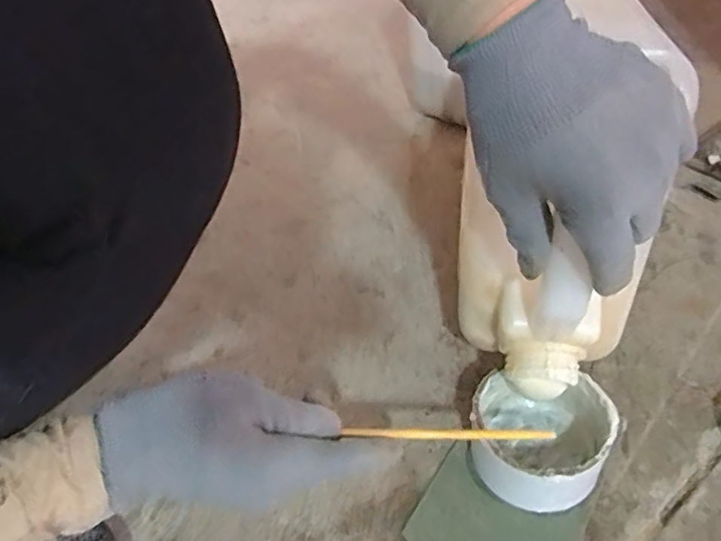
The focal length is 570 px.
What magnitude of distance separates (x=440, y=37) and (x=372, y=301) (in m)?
0.285

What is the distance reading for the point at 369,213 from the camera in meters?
0.582

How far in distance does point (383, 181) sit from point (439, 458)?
1.059 ft

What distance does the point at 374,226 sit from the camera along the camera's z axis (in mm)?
569

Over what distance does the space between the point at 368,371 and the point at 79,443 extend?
232 millimetres

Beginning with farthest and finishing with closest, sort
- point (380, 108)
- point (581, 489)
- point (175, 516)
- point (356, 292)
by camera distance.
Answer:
point (380, 108), point (356, 292), point (175, 516), point (581, 489)

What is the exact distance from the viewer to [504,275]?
33.8 centimetres

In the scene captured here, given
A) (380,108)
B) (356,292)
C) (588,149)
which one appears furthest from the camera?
(380,108)

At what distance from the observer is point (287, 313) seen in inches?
19.39

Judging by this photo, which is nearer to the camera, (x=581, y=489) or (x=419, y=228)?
(x=581, y=489)

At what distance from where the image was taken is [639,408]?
0.403 meters

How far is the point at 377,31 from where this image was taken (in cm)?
87.8

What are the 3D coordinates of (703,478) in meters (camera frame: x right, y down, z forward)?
(0.222, 0.135, 0.368)

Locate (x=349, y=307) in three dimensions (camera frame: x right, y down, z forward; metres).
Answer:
(-0.009, 0.032, 0.494)

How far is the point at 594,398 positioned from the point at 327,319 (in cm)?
22.0

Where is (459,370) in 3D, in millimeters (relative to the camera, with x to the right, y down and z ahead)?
(77, 77, 441)

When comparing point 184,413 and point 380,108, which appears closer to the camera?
point 184,413

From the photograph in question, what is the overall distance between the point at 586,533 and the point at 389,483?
0.409ft

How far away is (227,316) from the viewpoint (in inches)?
19.77

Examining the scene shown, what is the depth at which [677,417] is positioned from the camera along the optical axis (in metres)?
0.395

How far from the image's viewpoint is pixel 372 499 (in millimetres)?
375

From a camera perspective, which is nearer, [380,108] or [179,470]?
[179,470]

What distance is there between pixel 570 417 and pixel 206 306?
317mm
